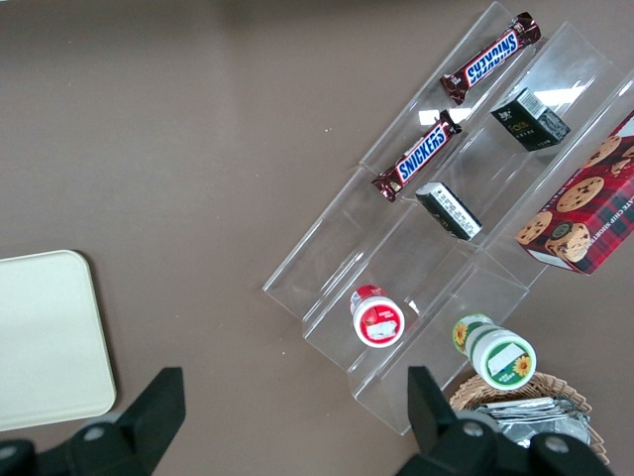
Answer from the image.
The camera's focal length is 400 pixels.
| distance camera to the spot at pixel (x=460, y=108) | 22 in |
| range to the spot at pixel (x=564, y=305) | 23 in |
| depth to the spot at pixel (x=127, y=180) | 22 in |
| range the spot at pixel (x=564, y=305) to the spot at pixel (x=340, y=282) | 13 in |
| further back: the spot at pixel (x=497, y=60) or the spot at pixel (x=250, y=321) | the spot at pixel (x=250, y=321) |
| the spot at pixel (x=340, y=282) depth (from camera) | 23 in |
